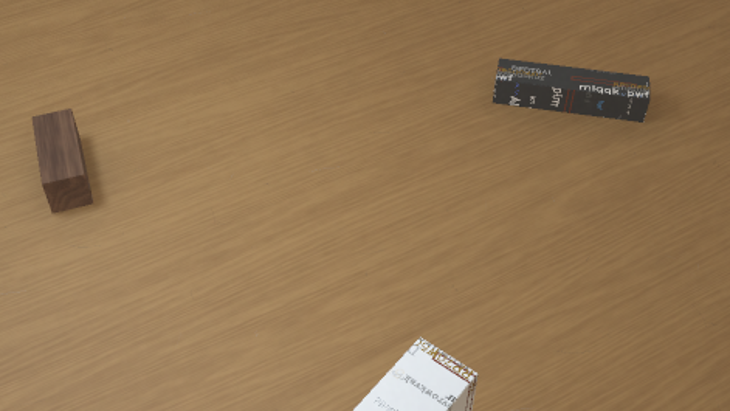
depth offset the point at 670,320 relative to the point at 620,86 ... -0.203 meters
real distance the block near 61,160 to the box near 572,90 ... 0.626 meters
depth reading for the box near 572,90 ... 1.132 meters
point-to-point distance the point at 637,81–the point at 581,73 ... 0.070 meters
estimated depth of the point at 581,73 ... 1.152 meters
